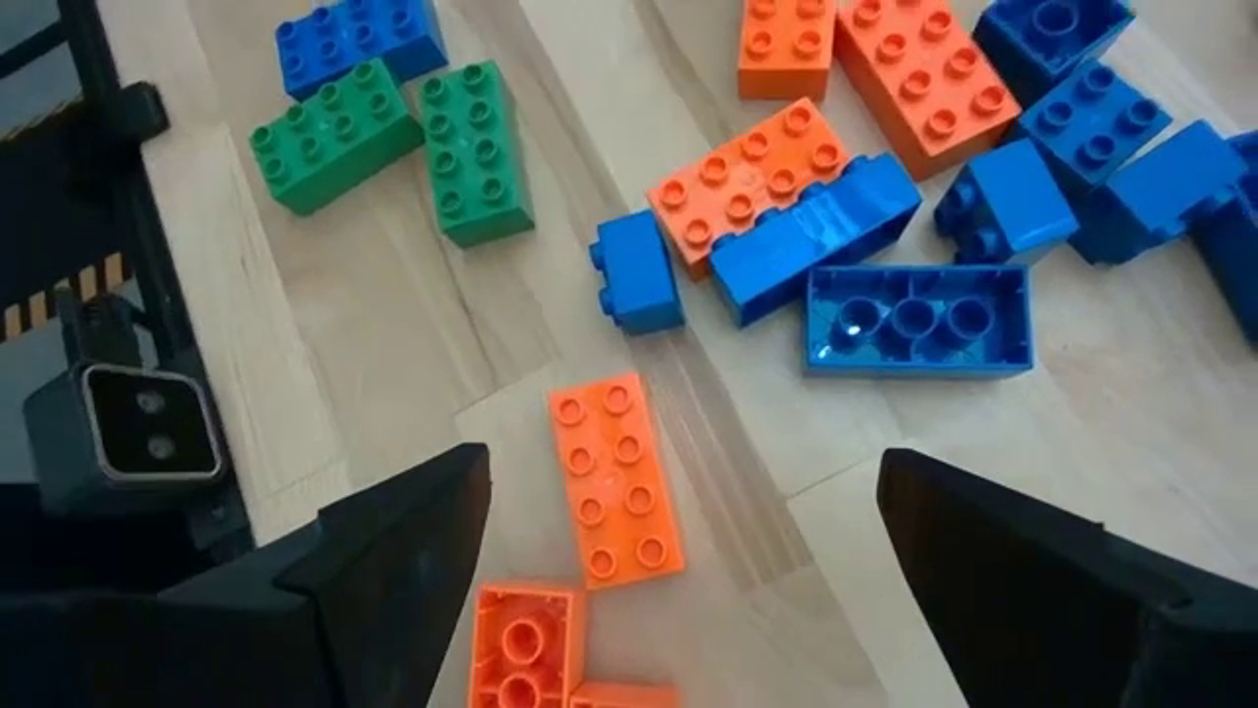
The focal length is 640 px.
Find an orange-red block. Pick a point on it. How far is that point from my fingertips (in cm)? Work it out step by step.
Where the fingertips would meet: pixel (695, 467), depth ≈ 10.9 cm
Orange-red block: pixel (620, 482), depth ≈ 20.1 cm
Forward = object depth - fingertip depth = 20.1 - 10.9 = 9.2 cm
Right of the fingertips ≈ -1.5 cm
Down from the fingertips ≈ 2.0 cm
Straight-line distance = sqrt(forward^2 + right^2 + down^2) = sqrt(9.2^2 + (-1.5)^2 + 2.0^2) = 9.5 cm
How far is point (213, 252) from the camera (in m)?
0.271
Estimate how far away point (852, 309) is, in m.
0.198
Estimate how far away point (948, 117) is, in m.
0.204
